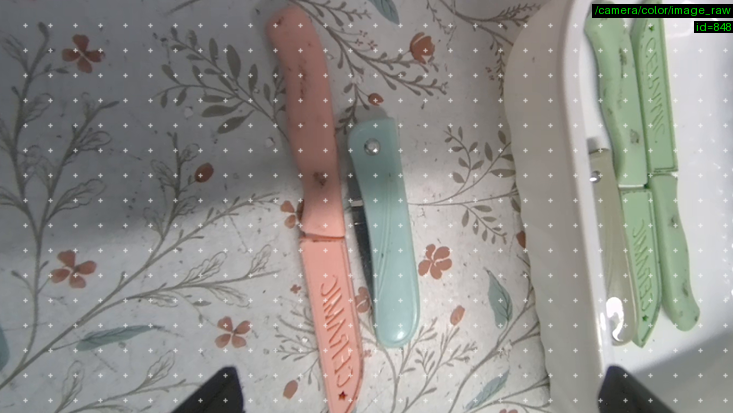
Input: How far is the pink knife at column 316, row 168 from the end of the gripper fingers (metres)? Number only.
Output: 0.086
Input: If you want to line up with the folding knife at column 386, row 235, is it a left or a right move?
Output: left
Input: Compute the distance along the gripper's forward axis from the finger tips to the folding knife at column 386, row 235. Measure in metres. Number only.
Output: 0.068
